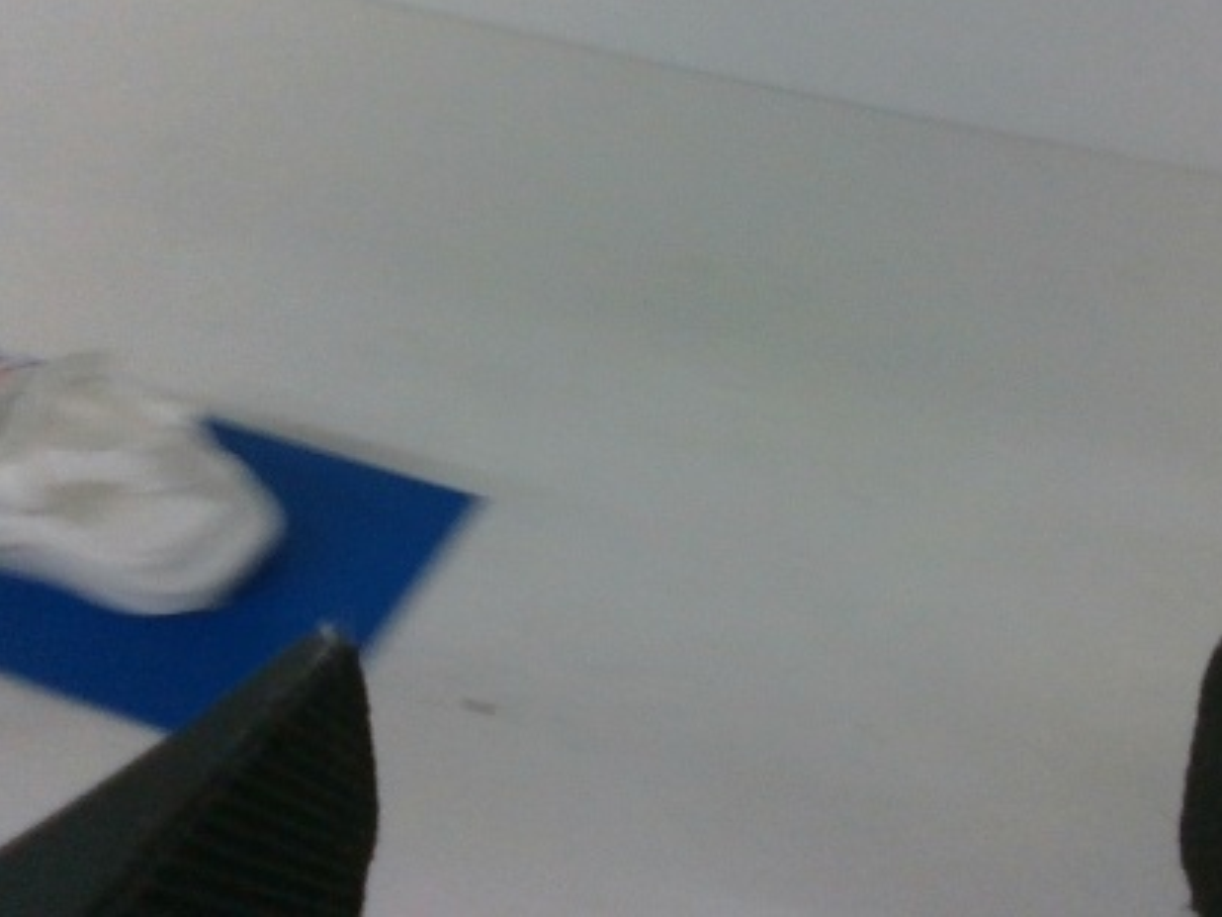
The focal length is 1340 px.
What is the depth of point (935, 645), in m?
0.372
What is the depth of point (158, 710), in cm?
33.8
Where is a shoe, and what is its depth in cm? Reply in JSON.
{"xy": [43, 479], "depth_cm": 34.4}
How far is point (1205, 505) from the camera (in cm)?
42.3
